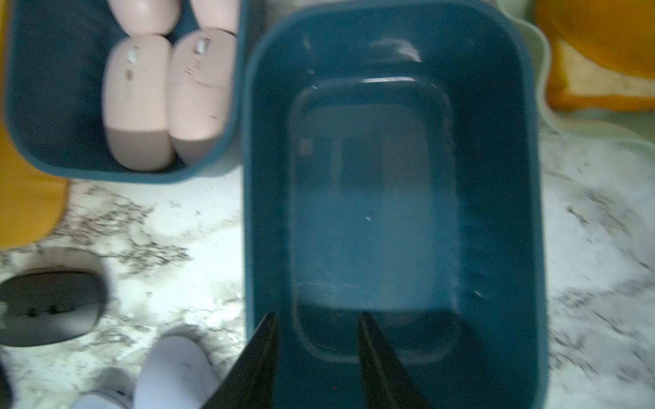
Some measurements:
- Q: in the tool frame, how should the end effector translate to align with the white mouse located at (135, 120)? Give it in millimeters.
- Roughly 150 mm left and 59 mm up.
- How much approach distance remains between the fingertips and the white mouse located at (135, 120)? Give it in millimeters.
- About 127 mm along the axis.
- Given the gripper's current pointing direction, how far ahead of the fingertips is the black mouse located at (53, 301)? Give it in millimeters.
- Looks like 66 mm.
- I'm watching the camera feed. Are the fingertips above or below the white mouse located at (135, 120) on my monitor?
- In the camera image, the fingertips are below the white mouse located at (135, 120).
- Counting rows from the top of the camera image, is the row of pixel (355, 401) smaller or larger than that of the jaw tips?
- The row number is larger for pixel (355, 401).
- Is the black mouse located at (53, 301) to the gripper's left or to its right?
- left
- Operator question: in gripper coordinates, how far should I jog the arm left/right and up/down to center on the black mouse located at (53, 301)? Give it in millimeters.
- The gripper should go 216 mm left and 63 mm down.
